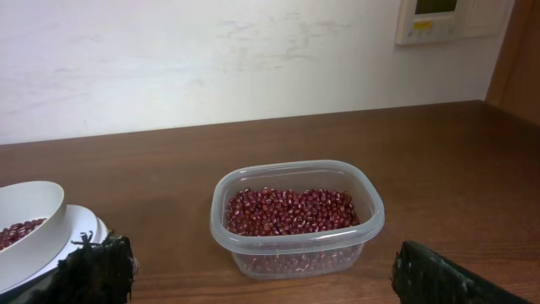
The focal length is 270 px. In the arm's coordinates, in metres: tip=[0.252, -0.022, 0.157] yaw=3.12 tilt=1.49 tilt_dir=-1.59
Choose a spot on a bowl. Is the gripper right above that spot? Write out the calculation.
Bowl: at (315, 253)
Going straight down, the gripper lands: below the image
Error right in the image ≈ 0.033 m
Error up in the image ≈ 0.101 m
Image right, in the arm's axes = (cos(yaw), sin(yaw)) = (cos(3.12), sin(3.12)) = (-1.000, 0.022)
Image up, in the arm's axes = (-sin(yaw), cos(yaw)) = (-0.022, -1.000)
Move = error right × image right + error up × image up = 0.033 × (-1.000, 0.022) + 0.101 × (-0.022, -1.000) = (-0.035, -0.100) m
Goal = tip + move = (0.252, -0.022) + (-0.035, -0.100) = (0.217, -0.122) m
Distance to move = √((-0.035)² + (-0.100)²) = 0.106 m
Lined up (within 0.02 m)? 0.106 ≥ 0.02, so no
